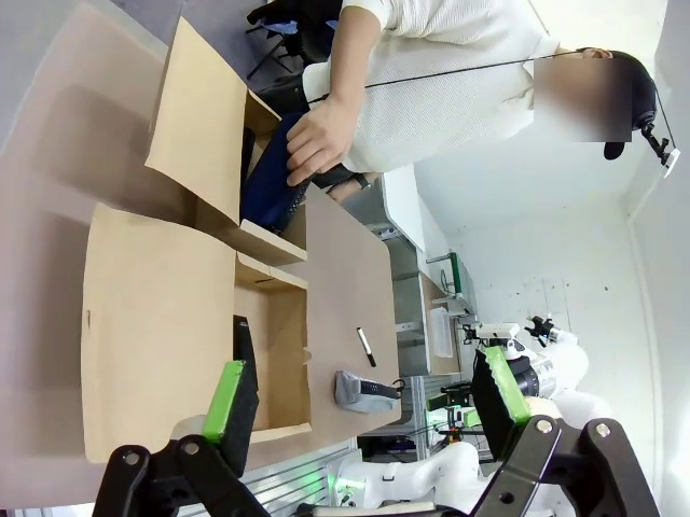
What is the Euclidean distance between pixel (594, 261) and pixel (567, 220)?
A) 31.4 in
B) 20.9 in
B
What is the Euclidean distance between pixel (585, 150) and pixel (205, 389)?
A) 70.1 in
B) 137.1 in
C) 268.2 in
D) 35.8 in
B
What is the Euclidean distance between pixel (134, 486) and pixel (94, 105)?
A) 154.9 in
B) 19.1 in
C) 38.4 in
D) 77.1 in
B
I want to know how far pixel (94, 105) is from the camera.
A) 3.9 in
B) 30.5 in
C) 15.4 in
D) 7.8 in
C
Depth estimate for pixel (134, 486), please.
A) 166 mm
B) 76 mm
B
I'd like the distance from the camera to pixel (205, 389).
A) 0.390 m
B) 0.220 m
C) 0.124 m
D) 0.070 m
A
